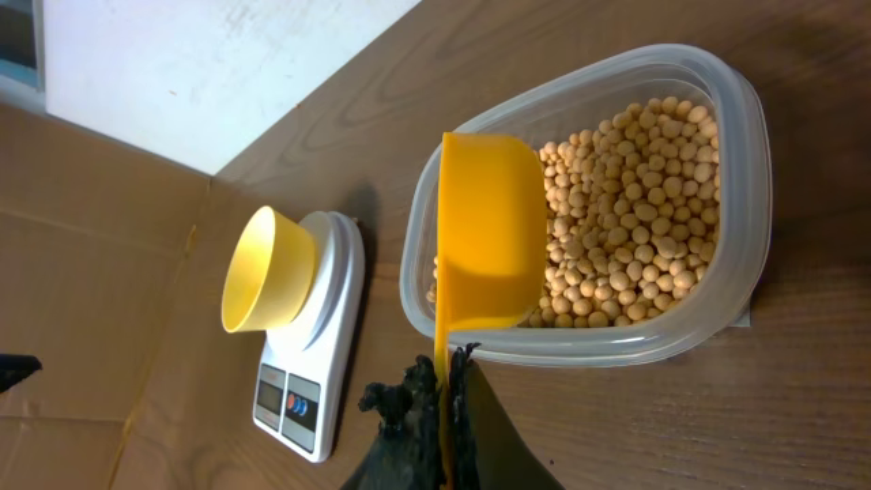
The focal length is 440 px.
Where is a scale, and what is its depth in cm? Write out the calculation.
Pixel: (304, 358)
Edges: (288, 446), (332, 213)
Apparent size = √((332 − 288)² + (446 − 213)²) = 237 px
Actual size ≈ 21.2 cm
Distance from the camera = focal length × actual size ÷ apparent size = 440 × 21.2 ÷ 237 = 39.4 cm
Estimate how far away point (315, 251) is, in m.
0.402
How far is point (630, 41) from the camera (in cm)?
26.1
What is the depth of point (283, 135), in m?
0.755
